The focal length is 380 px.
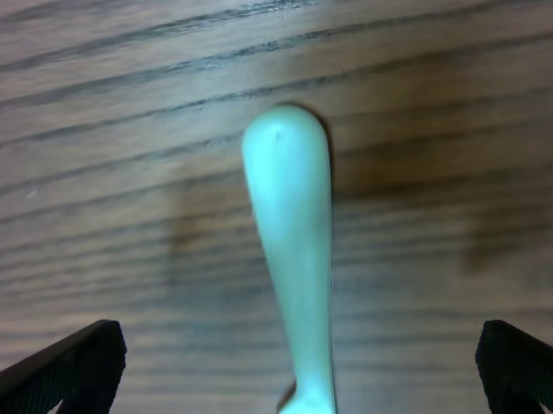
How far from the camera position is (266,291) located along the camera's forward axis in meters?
0.118

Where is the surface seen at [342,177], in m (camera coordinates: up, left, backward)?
(0.008, -0.018, -0.102)

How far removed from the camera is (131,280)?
0.121 m

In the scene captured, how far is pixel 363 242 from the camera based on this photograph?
10.8cm

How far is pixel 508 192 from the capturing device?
0.322ft

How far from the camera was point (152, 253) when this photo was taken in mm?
117

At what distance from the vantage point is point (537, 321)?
0.111 meters

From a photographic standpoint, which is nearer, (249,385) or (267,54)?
(267,54)

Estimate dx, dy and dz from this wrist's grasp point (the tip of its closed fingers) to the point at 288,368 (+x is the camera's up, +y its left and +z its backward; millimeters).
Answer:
(-21, 0, -33)

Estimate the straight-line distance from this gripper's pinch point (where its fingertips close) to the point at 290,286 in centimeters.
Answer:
2.0

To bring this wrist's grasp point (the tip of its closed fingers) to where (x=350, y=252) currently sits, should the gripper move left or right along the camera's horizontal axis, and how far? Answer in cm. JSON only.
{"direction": "right", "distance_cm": 1.7}

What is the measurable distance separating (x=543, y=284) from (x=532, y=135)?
0.046 meters

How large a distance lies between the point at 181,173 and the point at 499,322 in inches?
3.55

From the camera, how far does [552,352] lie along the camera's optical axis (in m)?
0.070

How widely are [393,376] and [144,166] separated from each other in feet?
0.343

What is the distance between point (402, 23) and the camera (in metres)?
0.087

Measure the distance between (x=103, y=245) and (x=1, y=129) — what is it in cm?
4.2

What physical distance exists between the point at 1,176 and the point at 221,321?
79 millimetres

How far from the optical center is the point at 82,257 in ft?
0.394

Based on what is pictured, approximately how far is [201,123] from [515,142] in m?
0.083

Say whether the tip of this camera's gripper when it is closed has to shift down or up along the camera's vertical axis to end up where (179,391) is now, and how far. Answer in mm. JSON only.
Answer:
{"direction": "down", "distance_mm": 33}

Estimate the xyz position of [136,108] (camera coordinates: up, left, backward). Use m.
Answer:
(0.026, 0.037, -0.101)

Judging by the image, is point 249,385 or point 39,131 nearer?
point 39,131

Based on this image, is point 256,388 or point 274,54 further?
point 256,388

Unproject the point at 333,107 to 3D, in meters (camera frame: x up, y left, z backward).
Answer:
(0.026, -0.015, -0.095)
